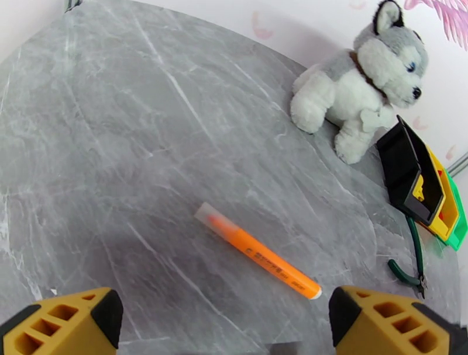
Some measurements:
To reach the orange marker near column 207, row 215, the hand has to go left.
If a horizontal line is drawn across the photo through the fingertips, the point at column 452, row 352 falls below it.
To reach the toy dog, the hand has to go right.
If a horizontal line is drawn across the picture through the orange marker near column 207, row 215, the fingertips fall below it.
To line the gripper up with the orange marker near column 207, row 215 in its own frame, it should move 1.7 centimetres left and 2.6 centimetres down.
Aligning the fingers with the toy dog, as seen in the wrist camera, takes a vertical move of 6.9 centimetres up.
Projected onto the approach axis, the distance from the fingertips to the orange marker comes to 10.1 centimetres.
